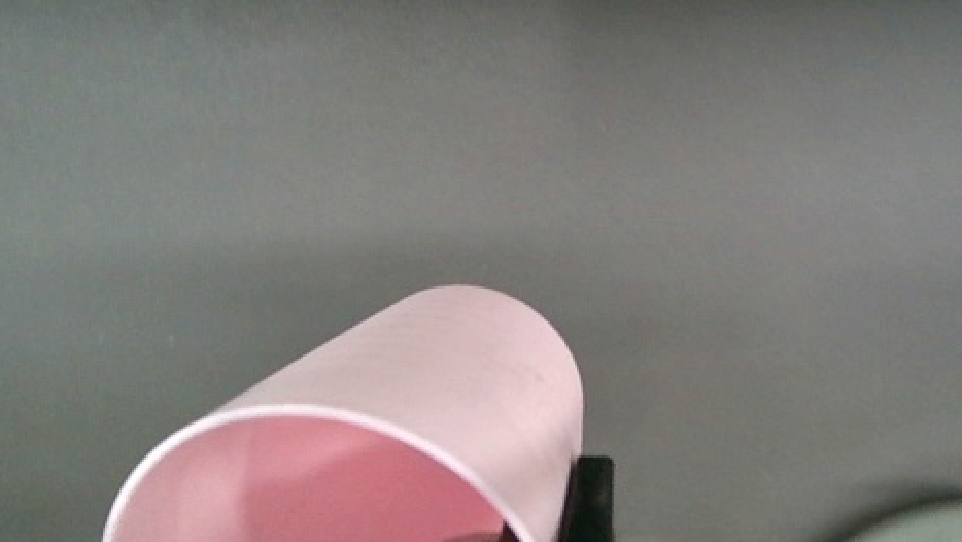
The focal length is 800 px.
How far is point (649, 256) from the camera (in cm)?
43.3
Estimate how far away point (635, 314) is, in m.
0.439
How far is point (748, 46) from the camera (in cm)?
41.2
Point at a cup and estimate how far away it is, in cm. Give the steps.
Pixel: (425, 431)
Endpoints: (151, 453), (564, 507)
Apparent size = √((564 - 151)² + (507 - 453)²) = 417 px
Physical size ≈ 7.5 cm
Depth = focal length · physical size / apparent size = 800 · 7.5 / 417 = 14.4 cm
